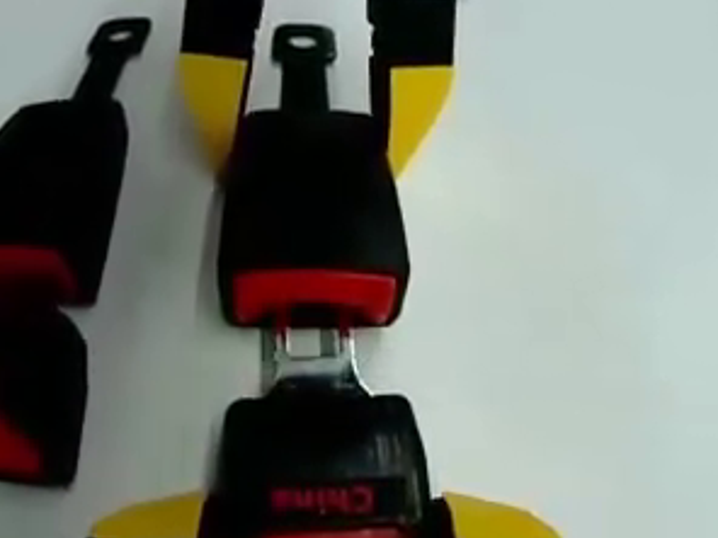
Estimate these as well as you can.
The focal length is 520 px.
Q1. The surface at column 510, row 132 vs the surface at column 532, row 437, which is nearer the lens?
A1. surface at column 532, row 437

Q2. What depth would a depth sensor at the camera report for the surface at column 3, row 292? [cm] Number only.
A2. 13.0

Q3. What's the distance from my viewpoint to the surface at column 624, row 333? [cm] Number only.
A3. 17.7

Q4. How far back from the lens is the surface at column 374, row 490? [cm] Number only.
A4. 11.1

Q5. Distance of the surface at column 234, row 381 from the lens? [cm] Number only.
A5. 14.7

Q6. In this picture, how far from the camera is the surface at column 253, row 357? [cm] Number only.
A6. 15.2

